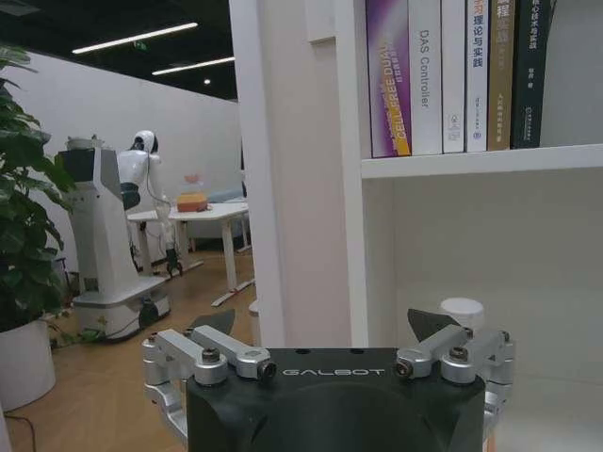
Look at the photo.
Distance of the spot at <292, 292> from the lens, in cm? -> 69.4 cm
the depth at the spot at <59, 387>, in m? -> 1.970 m
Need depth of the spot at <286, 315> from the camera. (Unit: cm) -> 70.4 cm
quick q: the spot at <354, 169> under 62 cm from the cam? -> yes
